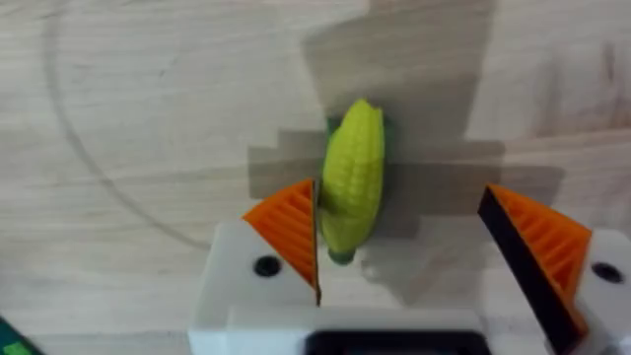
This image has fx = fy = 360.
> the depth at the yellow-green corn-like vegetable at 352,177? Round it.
18 centimetres from the camera.
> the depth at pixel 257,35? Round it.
18 centimetres from the camera.
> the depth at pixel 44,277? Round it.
27 centimetres from the camera.
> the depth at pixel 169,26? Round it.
18 centimetres from the camera.
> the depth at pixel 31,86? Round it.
20 centimetres from the camera.
